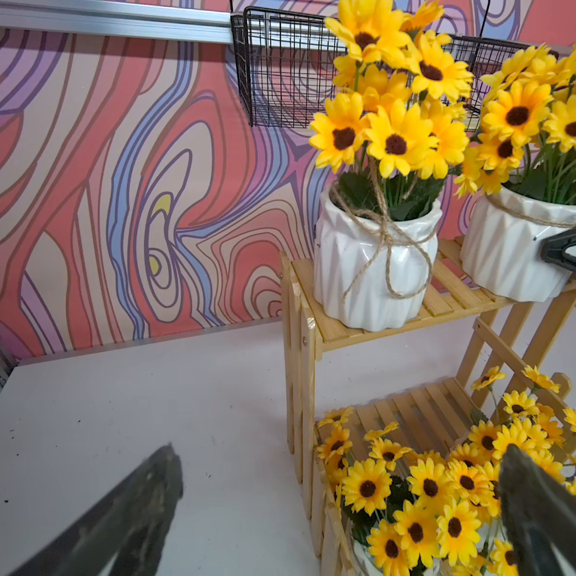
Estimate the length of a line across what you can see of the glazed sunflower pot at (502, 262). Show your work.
Real size ≈ 7.8 cm
Edge pixels: (511, 298), (541, 201)
Size in pixels = √((541 - 511)² + (298 - 201)²) = 102 px
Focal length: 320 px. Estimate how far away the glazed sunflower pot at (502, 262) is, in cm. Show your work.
Depth = focal length · real size / size in pixels = 320 · 7.8 / 102 = 24.5 cm
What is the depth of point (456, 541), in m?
0.220
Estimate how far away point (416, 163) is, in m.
0.155
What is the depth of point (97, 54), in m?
0.397
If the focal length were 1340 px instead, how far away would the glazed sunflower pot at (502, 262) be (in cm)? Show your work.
Depth = focal length · real size / size in pixels = 1340 · 7.8 / 102 = 102.5 cm
